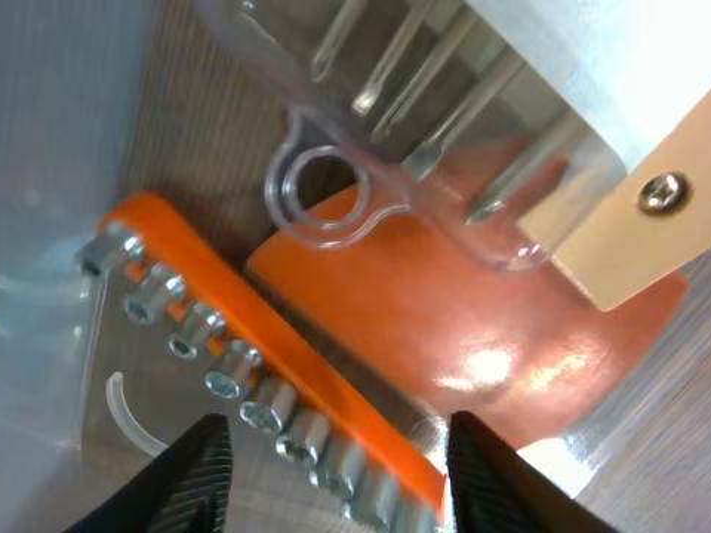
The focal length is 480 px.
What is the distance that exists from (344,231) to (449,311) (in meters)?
0.034

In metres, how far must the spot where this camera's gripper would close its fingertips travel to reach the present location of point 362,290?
0.040

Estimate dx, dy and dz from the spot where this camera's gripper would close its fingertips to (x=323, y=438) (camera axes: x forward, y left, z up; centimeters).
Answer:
(2.3, 0.4, -0.9)

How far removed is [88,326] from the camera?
140 mm

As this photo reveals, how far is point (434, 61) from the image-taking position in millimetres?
98

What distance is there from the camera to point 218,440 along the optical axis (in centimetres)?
8.6

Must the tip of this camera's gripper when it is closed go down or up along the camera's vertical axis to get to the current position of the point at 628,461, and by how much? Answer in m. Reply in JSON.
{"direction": "down", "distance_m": 0.029}

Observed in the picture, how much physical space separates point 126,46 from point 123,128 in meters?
0.019

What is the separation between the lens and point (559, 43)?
0.070 m

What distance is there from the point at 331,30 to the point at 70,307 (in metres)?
0.106

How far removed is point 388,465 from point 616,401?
0.076 m

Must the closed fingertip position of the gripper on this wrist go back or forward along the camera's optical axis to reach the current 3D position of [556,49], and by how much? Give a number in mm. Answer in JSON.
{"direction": "back", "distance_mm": 25}

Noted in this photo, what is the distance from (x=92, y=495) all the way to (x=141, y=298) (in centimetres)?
10.9

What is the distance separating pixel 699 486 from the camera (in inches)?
6.36

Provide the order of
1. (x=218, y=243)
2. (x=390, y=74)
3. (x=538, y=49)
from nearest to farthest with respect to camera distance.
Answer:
(x=538, y=49), (x=390, y=74), (x=218, y=243)

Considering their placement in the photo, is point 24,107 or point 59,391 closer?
point 24,107

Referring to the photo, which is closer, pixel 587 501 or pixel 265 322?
pixel 265 322

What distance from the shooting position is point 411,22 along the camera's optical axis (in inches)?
4.06

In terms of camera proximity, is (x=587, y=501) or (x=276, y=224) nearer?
(x=276, y=224)

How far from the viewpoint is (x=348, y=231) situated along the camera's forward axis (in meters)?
0.117

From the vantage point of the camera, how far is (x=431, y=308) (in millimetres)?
123

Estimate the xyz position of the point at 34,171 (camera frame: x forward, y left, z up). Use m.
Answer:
(0.121, 0.083, 0.025)

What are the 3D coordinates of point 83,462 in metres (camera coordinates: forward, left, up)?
(0.165, 0.096, -0.069)

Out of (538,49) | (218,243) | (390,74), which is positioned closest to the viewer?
(538,49)

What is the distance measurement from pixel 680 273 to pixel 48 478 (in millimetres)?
214

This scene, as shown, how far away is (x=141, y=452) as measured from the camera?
0.162 metres

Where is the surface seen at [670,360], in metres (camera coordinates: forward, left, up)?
(0.140, -0.091, -0.027)
